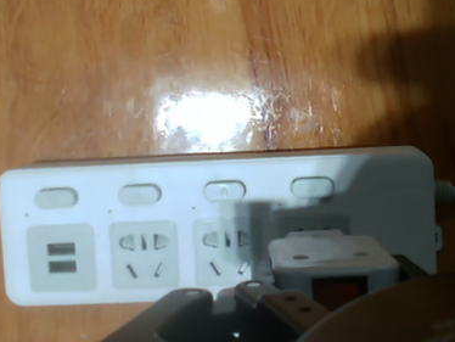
the socket seen at (144, 240) est. width: 3 cm
the socket seen at (144, 240) camera depth: 27 cm
